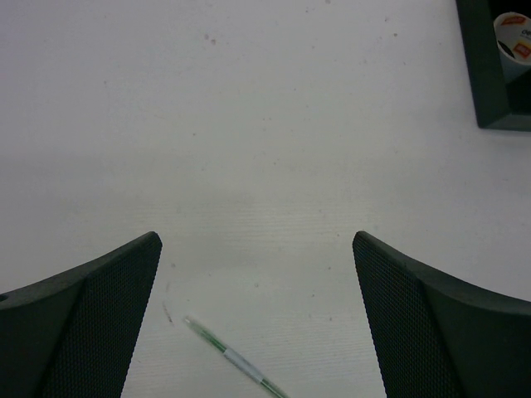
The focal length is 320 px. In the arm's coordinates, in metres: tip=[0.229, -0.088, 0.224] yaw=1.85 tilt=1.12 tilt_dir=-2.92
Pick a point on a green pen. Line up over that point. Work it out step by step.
Green pen: at (238, 361)
Going straight down, the gripper lands at: (235, 277)
Offset right in the image ≈ 0.006 m
Offset up in the image ≈ -0.084 m
Image right, in the arm's axes = (cos(yaw), sin(yaw)) = (cos(1.85), sin(1.85)) = (-0.276, 0.961)
Image up, in the arm's axes = (-sin(yaw), cos(yaw)) = (-0.961, -0.276)
Move = offset right × image right + offset up × image up = 0.006 × (-0.276, 0.961) + (-0.084) × (-0.961, -0.276) = (0.079, 0.029) m
Target = tip + move = (0.229, -0.088) + (0.079, 0.029) = (0.308, -0.059) m
Length of the move = √(0.079² + 0.029²) = 0.084 m
Lined up before moving (within 0.02 m)? 0.084 ≥ 0.02, so no
